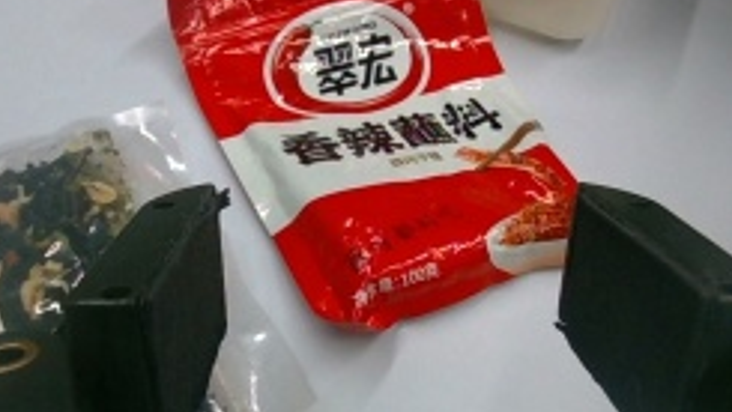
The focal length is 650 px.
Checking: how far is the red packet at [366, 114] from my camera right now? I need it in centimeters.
32.2 centimeters

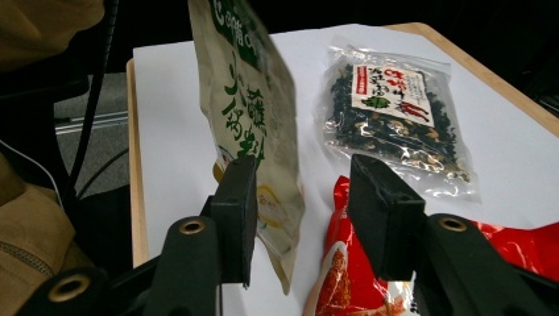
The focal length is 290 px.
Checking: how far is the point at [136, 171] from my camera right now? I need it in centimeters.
30.6 centimeters

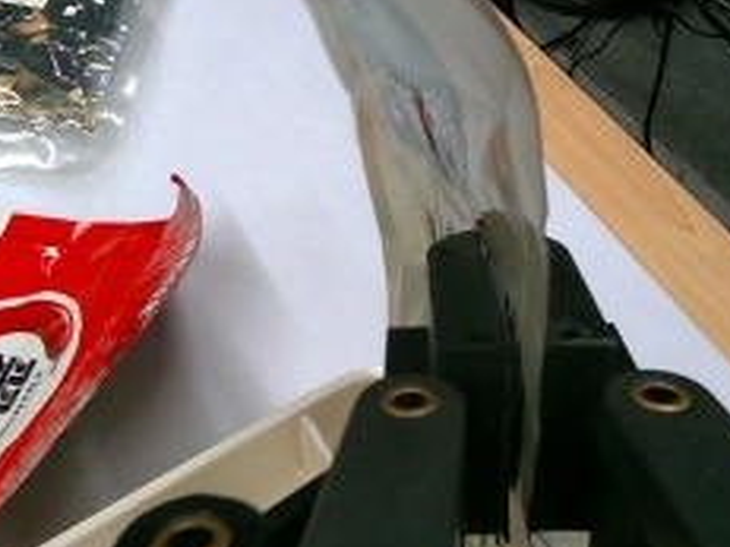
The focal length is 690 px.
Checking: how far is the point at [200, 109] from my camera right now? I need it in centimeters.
33.0 centimeters

